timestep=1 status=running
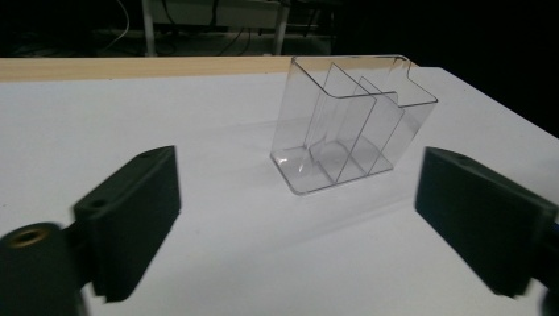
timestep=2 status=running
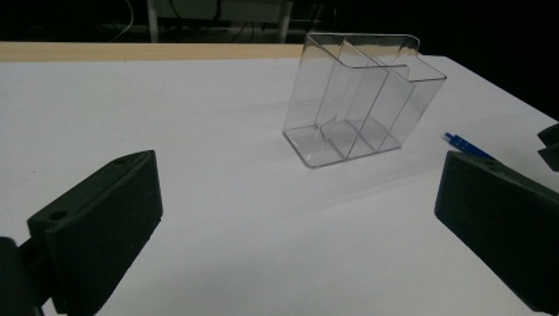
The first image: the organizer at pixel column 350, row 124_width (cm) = 13.3
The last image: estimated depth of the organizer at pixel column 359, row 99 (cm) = 22.3
